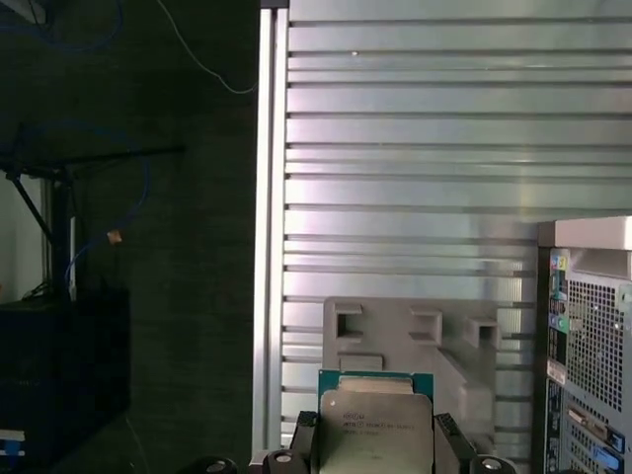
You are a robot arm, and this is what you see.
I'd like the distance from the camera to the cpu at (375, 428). 130 mm
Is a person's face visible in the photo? No, no person's face is visible in the photo.
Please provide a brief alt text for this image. A wrist-camera view of a gripper at a processor chip, above a ribbed metal table with a grey fixture and part of a computer.
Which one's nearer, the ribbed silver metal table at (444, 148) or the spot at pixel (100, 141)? the ribbed silver metal table at (444, 148)
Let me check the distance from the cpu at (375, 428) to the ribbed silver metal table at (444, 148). 430 mm
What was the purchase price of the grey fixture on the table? The photo cannot show that.
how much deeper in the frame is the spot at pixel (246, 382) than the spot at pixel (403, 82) 847 mm
